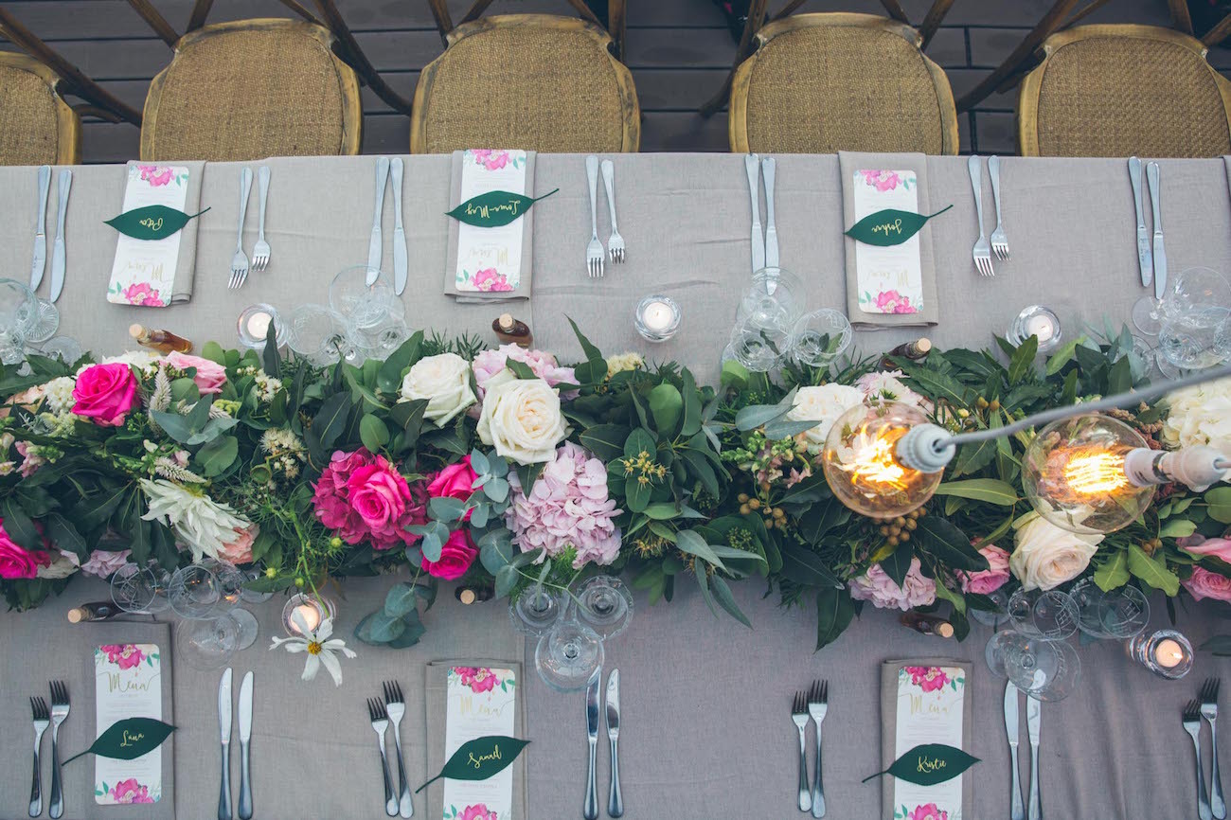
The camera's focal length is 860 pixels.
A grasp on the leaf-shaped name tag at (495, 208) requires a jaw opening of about 6cm.
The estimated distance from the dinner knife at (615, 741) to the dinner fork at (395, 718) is 33cm.
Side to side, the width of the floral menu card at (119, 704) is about 10cm.
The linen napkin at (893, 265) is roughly 14cm across.
